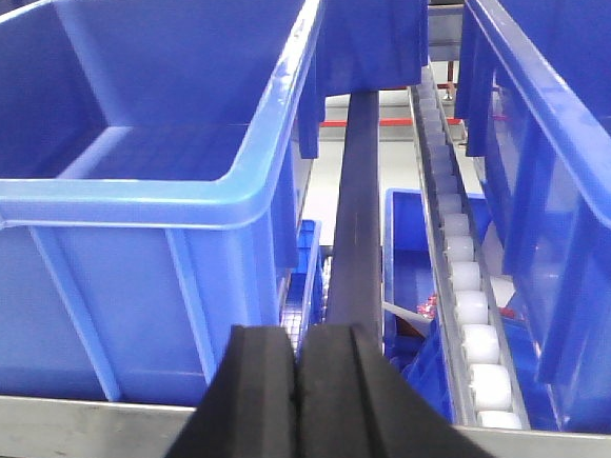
- Along the viewing direction, how far away is the blue bin seen at (145,133)?
(A) 1243 mm (B) 2208 mm (C) 3923 mm (D) 700 mm
- D
- In terms of distance from the camera, does point (308,391) exceed point (195,4)?
(A) Yes (B) No
- B
- Estimate how far the blue bin seen at (145,133) lies from point (385,14) in the physical scene.
(A) 349 mm (B) 614 mm
- A
- Which is farther away in this picture, point (302,63) or point (57,22)?
(A) point (302,63) (B) point (57,22)
- B
- From the camera, how far is point (385,14)?
(A) 1194 mm (B) 360 mm (C) 198 mm (D) 656 mm
- D
- Range to point (490,447)?
(A) 299 mm (B) 1330 mm (C) 141 mm (D) 630 mm
- A
